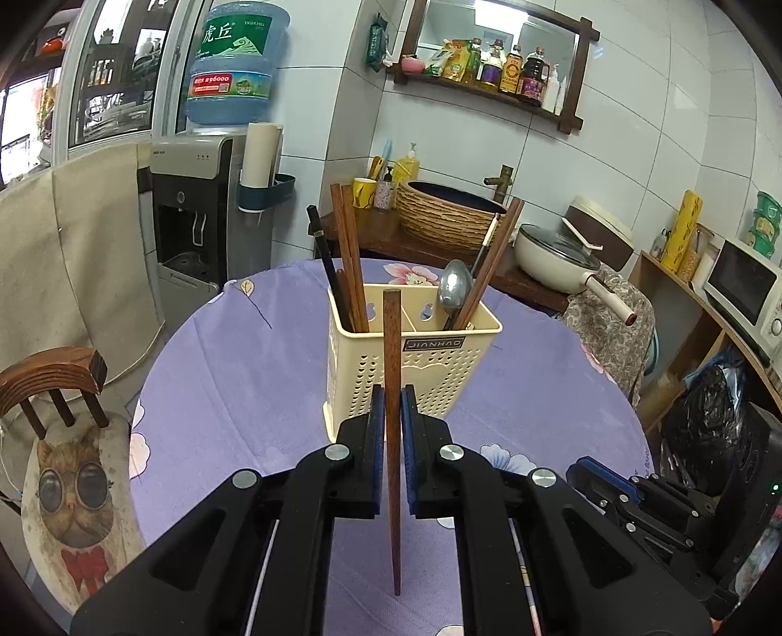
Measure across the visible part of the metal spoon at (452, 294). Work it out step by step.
Real span ≈ 2.9 cm
Opposite edges: (438, 287), (465, 301)
Span in the image = sqrt((465 - 438)^2 + (301 - 287)^2) = 30 px
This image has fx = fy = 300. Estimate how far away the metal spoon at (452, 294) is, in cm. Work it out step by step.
Depth = focal length * real span / span in the image = 300 * 2.9 / 30 = 29.0 cm
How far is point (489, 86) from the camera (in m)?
0.797
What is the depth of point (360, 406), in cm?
26.0
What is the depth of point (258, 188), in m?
0.652
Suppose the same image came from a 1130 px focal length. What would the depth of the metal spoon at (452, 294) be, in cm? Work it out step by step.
Depth = focal length * real span / span in the image = 1130 * 2.9 / 30 = 109.2 cm
